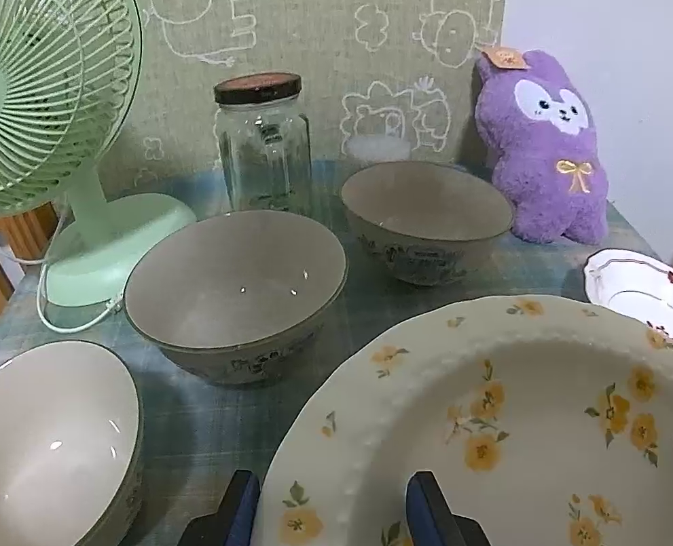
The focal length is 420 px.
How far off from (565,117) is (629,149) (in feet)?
0.74

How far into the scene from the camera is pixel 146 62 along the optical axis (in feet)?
1.26

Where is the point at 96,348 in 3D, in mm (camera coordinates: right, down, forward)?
(-118, 31, 180)

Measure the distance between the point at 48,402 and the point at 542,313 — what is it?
0.24 metres

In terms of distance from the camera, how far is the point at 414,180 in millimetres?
336

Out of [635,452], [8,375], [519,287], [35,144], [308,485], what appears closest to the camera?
[308,485]

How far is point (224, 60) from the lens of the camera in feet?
1.31

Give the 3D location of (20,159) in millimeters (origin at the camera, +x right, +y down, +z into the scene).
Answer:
(-199, -88, 207)

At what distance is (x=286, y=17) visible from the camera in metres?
0.38

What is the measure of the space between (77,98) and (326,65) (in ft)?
0.91

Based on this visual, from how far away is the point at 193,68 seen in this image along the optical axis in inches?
15.72

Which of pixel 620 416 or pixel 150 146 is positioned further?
pixel 150 146

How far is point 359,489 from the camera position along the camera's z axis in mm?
101

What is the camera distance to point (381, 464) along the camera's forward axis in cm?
11.0

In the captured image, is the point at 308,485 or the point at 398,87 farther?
the point at 398,87

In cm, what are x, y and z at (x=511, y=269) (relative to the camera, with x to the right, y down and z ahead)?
(14.9, -0.8, 33.9)

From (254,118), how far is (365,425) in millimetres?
268

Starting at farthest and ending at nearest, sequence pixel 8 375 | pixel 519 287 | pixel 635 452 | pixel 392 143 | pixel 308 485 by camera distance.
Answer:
pixel 392 143, pixel 519 287, pixel 8 375, pixel 635 452, pixel 308 485

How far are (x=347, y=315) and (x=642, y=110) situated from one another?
0.51 meters

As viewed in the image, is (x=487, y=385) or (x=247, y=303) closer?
(x=487, y=385)

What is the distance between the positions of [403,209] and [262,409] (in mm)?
190

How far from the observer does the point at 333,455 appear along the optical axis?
108mm

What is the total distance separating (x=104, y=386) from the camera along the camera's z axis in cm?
17.2
